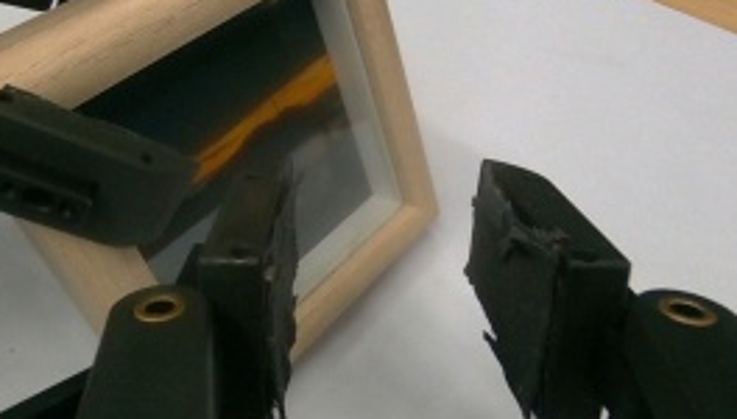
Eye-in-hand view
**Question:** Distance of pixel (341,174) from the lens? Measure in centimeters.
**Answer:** 19.8

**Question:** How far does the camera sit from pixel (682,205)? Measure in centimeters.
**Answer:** 25.6

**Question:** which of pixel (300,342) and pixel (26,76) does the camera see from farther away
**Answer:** pixel (300,342)

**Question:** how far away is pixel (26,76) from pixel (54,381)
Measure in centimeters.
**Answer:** 13.6

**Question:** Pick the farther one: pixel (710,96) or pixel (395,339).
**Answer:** pixel (710,96)

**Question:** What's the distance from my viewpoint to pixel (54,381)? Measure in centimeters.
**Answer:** 19.5

